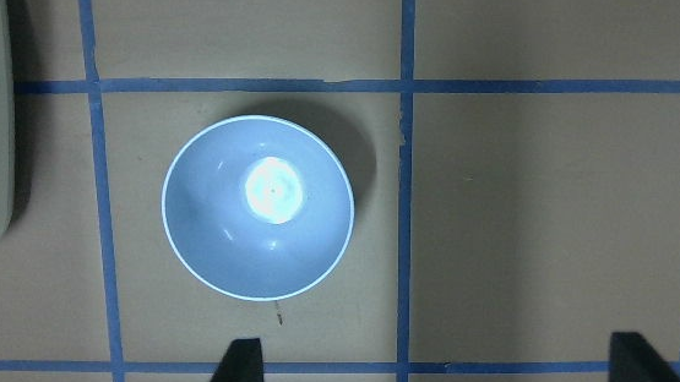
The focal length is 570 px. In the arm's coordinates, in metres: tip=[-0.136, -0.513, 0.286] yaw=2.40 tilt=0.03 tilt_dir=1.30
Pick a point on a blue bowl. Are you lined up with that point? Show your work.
Blue bowl: at (257, 203)
Where the gripper would land: (401, 165)
Gap right in the picture: about -0.115 m
Gap up in the picture: about -0.027 m
Picture right, in the arm's axes = (cos(yaw), sin(yaw)) = (cos(2.40), sin(2.40)) = (-0.737, 0.675)
Picture up, in the arm's axes = (-sin(yaw), cos(yaw)) = (-0.675, -0.737)
Move = gap right * picture right + gap up * picture up = -0.115 * (-0.737, 0.675) + (-0.027) * (-0.675, -0.737) = (0.103, -0.058) m
Goal = tip + move = (-0.136, -0.513) + (0.103, -0.058) = (-0.033, -0.571) m
Length of the move = sqrt(0.103^2 + (-0.058)^2) = 0.118 m
Lined up (within 0.02 m)? 0.118 >= 0.02, so no
